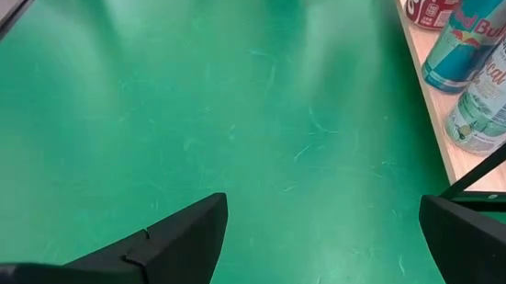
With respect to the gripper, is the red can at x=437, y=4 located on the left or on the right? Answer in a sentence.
To center on the red can at x=437, y=4, the arm must translate right.
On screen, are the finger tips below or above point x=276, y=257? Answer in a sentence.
In the photo, the finger tips are above point x=276, y=257.
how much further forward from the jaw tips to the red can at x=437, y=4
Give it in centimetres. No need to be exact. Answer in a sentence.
The forward distance from the fingertips along the tool axis to the red can at x=437, y=4 is 30 centimeters.
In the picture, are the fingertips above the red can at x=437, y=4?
No.
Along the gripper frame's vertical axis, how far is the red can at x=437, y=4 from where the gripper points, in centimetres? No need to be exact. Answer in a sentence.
From the hand camera's perspective, the red can at x=437, y=4 is offset from the gripper centerline by 10 centimeters up.
